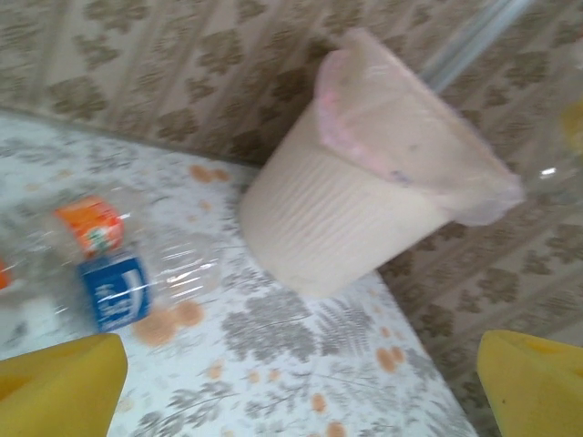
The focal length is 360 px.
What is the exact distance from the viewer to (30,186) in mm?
358

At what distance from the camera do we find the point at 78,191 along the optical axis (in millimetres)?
392

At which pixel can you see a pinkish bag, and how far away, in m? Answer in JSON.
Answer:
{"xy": [337, 100], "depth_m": 0.370}

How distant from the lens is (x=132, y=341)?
1.070 feet

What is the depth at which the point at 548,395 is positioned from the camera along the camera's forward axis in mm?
69

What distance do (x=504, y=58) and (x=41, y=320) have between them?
2.584 ft

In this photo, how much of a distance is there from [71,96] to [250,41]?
243 millimetres

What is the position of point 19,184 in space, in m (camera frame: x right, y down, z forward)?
(-0.276, -0.035, 0.353)

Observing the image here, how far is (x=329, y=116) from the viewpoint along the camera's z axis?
0.375 meters

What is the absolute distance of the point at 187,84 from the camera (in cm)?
50.4

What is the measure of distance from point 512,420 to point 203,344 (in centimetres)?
33.5

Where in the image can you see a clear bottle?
(109, 273)

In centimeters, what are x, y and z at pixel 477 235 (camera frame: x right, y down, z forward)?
(34.4, 3.1, 66.2)

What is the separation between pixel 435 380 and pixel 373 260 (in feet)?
0.964

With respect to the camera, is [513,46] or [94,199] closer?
[94,199]

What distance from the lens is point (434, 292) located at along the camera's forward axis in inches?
28.05

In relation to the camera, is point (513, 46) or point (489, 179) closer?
point (489, 179)

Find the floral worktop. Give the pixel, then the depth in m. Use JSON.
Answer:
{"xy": [301, 355], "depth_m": 0.448}

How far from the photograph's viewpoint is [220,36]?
470 mm

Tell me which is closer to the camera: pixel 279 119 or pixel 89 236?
pixel 89 236
